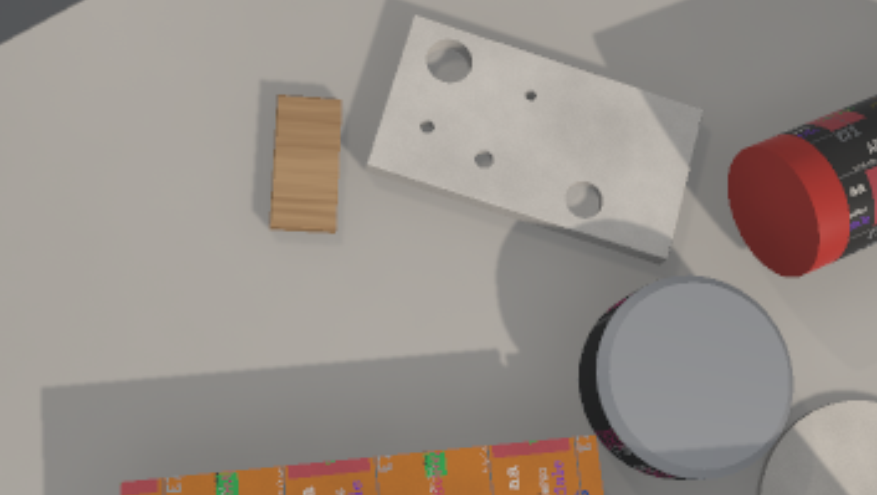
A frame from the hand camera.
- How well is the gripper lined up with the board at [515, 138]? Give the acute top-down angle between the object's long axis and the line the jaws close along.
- around 17°
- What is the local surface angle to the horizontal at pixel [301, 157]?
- around 0°
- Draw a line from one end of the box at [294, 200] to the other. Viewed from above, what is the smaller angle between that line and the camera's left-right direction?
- around 89°
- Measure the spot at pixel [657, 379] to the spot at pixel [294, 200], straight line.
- around 171 millimetres
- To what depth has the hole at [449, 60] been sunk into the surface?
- around 9 millimetres
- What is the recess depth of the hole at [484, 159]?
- around 5 millimetres
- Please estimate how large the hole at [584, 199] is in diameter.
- around 17 millimetres
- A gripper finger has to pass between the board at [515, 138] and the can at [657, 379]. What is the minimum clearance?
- around 12 millimetres
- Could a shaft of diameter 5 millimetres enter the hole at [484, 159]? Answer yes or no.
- yes
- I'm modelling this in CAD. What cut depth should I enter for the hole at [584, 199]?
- around 5 millimetres
